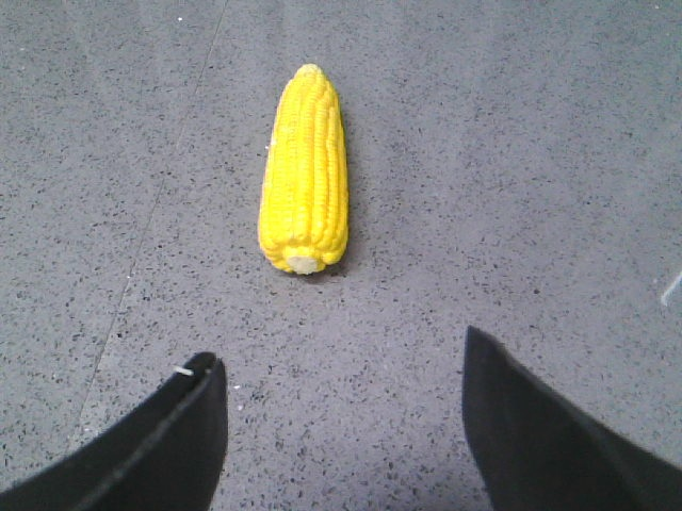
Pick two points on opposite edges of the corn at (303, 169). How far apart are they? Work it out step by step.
Physical span: about 4.7 cm
Edges: (266, 169), (345, 169)
Apparent span = 345 - 266 = 79 px
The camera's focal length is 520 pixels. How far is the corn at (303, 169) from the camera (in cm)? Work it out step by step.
Distance from the camera = focal length * physical span / apparent span = 520 * 4.7 / 79 = 30.9 cm
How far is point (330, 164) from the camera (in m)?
0.310
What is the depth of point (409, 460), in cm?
24.6
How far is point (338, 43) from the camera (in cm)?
46.4
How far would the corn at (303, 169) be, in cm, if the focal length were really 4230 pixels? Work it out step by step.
Distance from the camera = focal length * physical span / apparent span = 4230 * 4.7 / 79 = 251.7 cm
